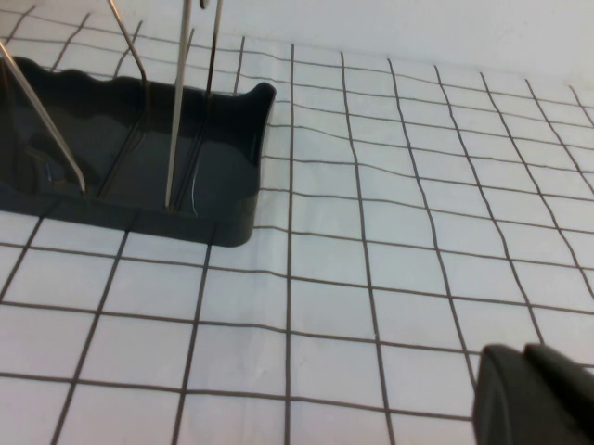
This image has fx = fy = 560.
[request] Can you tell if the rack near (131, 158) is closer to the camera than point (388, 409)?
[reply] no
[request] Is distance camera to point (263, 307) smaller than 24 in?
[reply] yes
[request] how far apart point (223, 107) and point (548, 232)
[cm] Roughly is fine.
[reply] Roughly 26 cm.
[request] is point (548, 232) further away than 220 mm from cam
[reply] yes
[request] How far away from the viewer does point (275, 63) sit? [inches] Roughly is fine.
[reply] Estimated at 21 in.
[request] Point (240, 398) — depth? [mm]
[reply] Its depth is about 267 mm.
